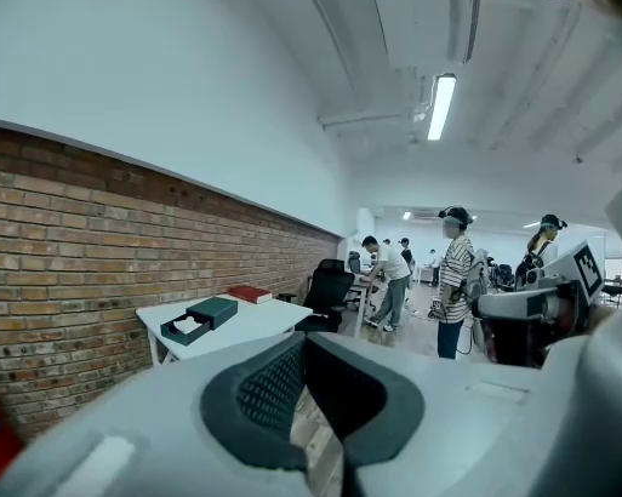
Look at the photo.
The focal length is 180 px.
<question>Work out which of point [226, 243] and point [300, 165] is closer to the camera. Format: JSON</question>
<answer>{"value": "point [226, 243]"}</answer>
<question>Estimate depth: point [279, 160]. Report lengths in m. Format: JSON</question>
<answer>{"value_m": 1.42}</answer>
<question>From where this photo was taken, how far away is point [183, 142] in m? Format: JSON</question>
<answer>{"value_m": 0.69}</answer>
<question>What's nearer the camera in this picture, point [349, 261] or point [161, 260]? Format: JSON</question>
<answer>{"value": "point [161, 260]"}</answer>
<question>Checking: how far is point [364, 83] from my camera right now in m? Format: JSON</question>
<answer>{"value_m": 1.76}</answer>
